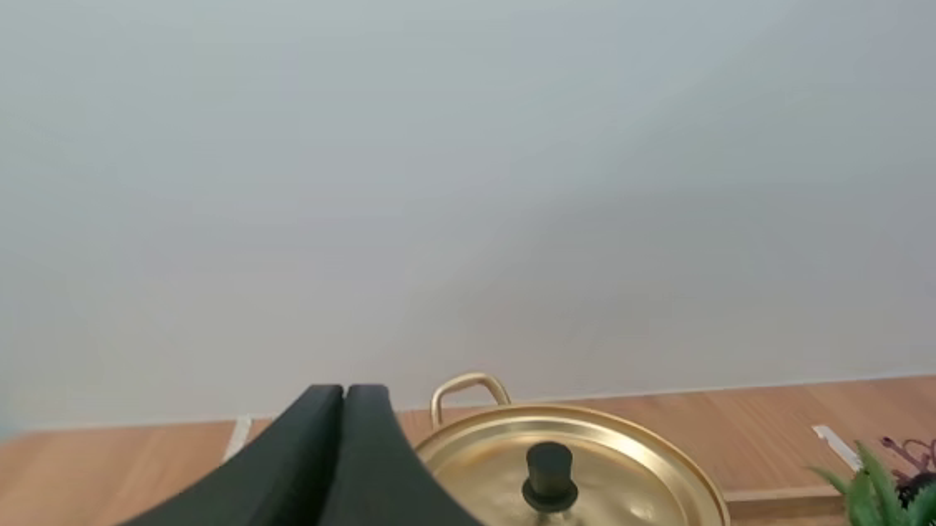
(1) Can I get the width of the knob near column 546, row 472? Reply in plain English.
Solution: The knob near column 546, row 472 is roughly 2.1 cm across.
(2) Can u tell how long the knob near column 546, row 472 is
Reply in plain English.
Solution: The length of the knob near column 546, row 472 is about 3.4 cm.
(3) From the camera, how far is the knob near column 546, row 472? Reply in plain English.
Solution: The knob near column 546, row 472 appears at a camera distance of 31.2 cm.
